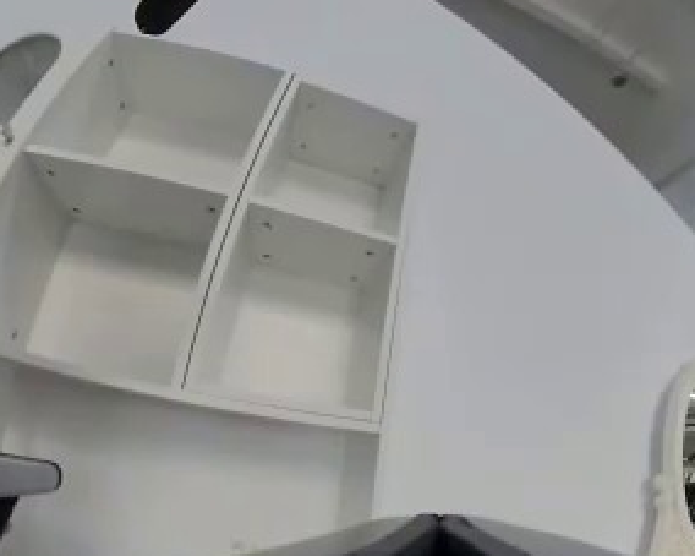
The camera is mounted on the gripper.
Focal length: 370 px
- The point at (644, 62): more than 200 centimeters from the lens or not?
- Yes.
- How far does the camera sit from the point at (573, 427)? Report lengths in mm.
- 801 millimeters.
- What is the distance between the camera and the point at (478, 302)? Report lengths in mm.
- 885 millimeters.
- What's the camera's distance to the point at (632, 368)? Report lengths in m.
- 0.906 meters.
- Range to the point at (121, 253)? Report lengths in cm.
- 79.0 centimeters.
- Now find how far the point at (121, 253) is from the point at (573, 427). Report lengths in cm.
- 117.0 centimeters.
